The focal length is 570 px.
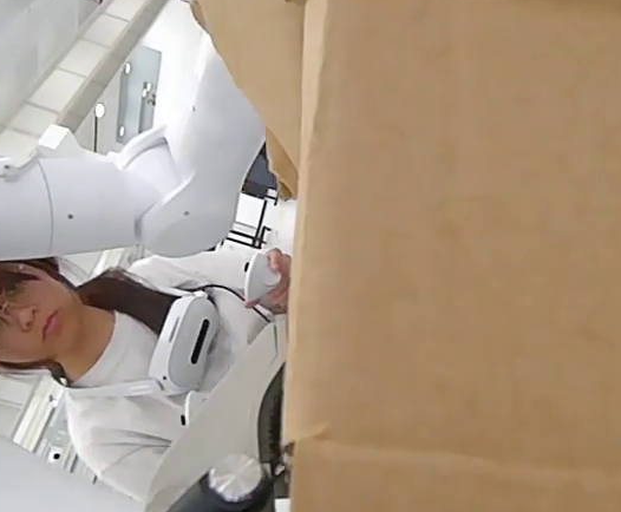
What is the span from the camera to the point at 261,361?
0.110 metres

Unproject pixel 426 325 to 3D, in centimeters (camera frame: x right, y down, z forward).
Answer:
(1.3, 0.8, 6.3)

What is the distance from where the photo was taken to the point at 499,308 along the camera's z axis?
0.208 feet

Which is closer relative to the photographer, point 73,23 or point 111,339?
point 111,339

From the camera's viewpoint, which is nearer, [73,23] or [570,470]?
[570,470]

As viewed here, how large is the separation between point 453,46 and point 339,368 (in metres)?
0.052

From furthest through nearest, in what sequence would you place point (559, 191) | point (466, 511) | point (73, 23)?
point (73, 23) > point (559, 191) > point (466, 511)

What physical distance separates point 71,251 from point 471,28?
0.488 meters

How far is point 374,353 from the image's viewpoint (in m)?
0.061

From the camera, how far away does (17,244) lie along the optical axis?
481 mm

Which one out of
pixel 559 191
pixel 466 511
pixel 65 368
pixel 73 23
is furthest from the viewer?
pixel 73 23

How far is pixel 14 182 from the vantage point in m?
0.461

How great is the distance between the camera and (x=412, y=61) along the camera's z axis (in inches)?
3.27

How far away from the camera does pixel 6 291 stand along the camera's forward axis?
76.8 cm

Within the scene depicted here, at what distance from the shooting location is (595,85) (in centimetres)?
8.1

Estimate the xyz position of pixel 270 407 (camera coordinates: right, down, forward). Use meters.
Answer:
(-0.008, 0.027, 0.097)

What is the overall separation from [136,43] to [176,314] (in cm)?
630.9

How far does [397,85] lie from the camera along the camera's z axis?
0.081 meters

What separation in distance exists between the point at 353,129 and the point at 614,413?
4.8 cm

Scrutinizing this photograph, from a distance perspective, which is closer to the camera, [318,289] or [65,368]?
[318,289]

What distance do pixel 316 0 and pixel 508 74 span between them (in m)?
0.034

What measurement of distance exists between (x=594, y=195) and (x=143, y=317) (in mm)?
853

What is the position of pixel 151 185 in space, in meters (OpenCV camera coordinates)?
(-0.143, -0.060, 0.506)
